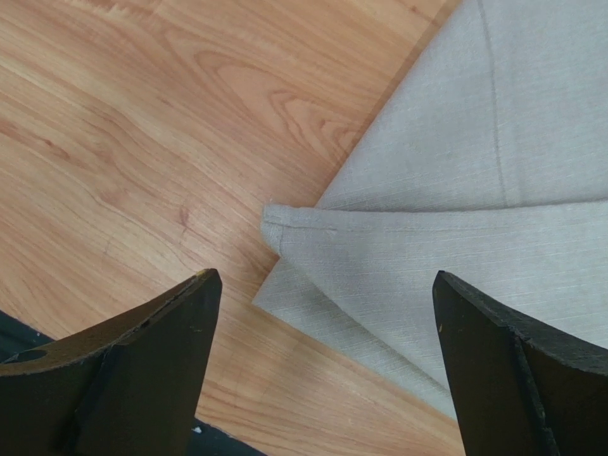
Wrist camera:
Question: For this image, determine the depth of pixel (151,92). Use centimeters.
Answer: In this image, the depth of pixel (151,92) is roughly 21.9 cm.

Question: Give me the depth of pixel (101,237). Use centimeters.
Answer: From where the picture was taken, pixel (101,237) is about 21.9 cm away.

Question: Give me the direct distance from pixel (265,29) to pixel (567,55). Use centimeters.
Answer: The estimated distance from pixel (567,55) to pixel (265,29) is 17.2 cm.

Question: What's the camera's distance to pixel (335,388)? Use centimeters.
Answer: The range from the camera to pixel (335,388) is 22.3 cm.

Question: Distance from camera to pixel (399,84): does it exceed 10 cm?
Answer: Yes

Question: How much distance lies between pixel (399,84) and pixel (101,237), point to point? Use centimeters.
Answer: Measured point to point, pixel (399,84) and pixel (101,237) are 17.7 cm apart.

Question: Find the distance between pixel (567,55) and the camera. Use centimeters.
Answer: From the lens, pixel (567,55) is about 22.6 cm away.

